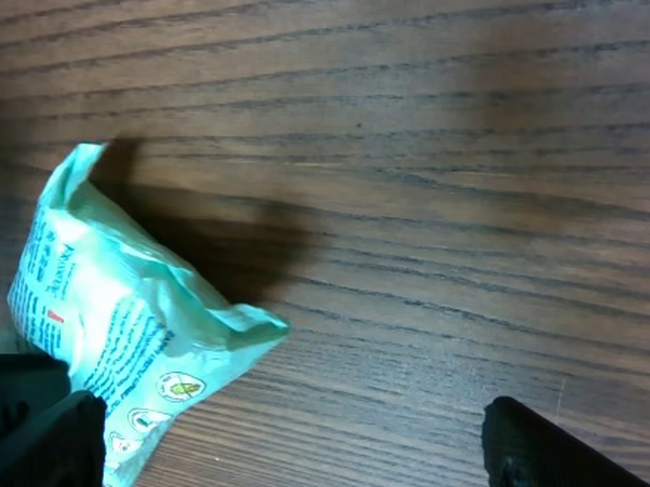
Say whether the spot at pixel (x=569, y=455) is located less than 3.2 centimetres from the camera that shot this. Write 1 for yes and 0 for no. 0
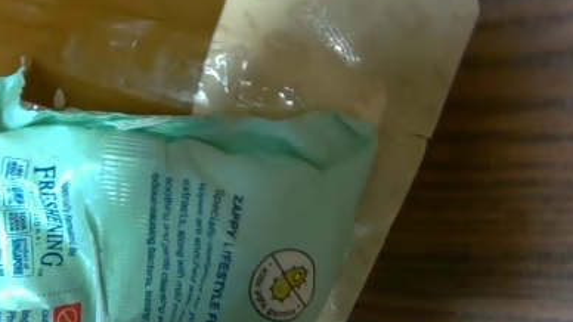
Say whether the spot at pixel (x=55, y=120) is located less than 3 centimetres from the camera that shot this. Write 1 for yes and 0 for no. 0
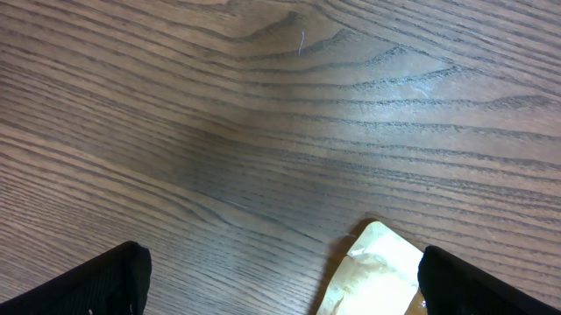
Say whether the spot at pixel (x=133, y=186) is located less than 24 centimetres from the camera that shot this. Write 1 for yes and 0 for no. 1
